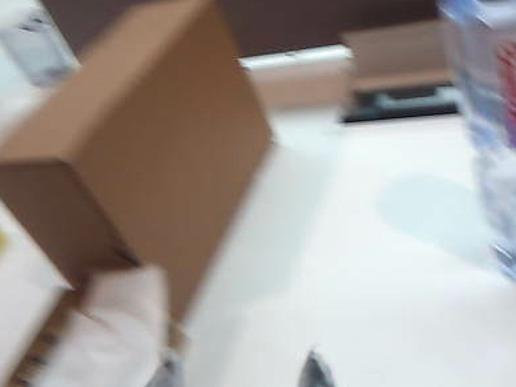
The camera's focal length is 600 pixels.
- remaining stroke from the jaw tips to the brown cardboard box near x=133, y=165: 29.5 centimetres
- the brown cardboard box horizontal side vs hand: Left
